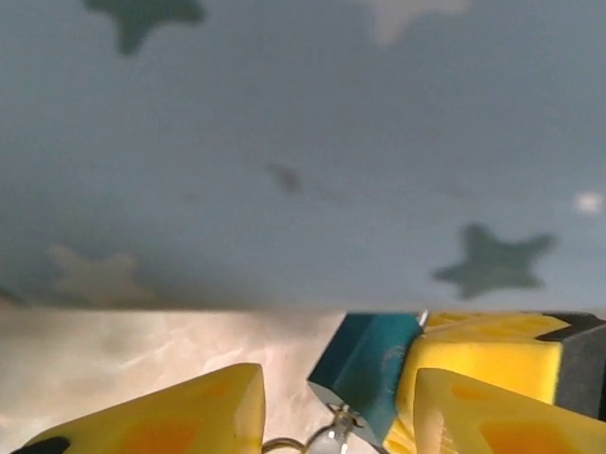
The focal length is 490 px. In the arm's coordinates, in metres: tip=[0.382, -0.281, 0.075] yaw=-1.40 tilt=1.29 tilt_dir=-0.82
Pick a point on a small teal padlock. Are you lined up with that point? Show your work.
Small teal padlock: at (368, 373)
Going straight down, the gripper lands at: (321, 388)
Offset right in the picture ≈ 0.005 m
Offset up in the picture ≈ 0.002 m
Picture right, in the arm's axes = (cos(yaw), sin(yaw)) = (cos(-1.40), sin(-1.40)) = (0.170, -0.985)
Picture up, in the arm's axes = (-sin(yaw), cos(yaw)) = (0.985, 0.170)
Move = offset right × picture right + offset up × picture up = 0.005 × (0.170, -0.985) + 0.002 × (0.985, 0.170) = (0.003, -0.005) m
Target = tip + move = (0.382, -0.281) + (0.003, -0.005) = (0.385, -0.286) m
Distance to move = √(0.003² + (-0.005)²) = 0.006 m
Lined up (within 0.02 m)? 0.006 < 0.02, so yes
